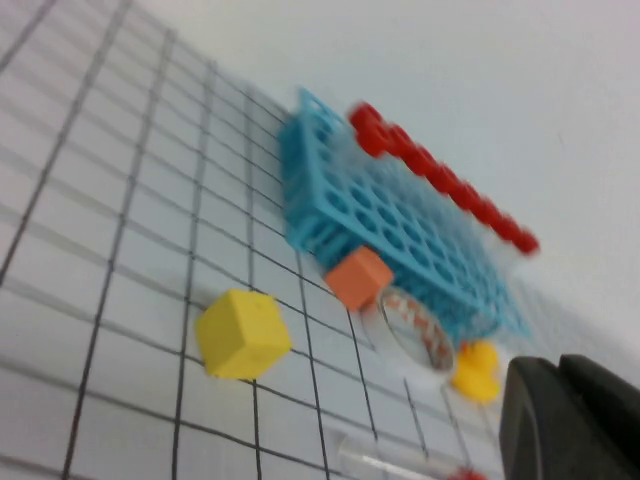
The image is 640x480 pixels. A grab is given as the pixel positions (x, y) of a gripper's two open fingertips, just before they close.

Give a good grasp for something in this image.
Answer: [[181, 314], [278, 380]]

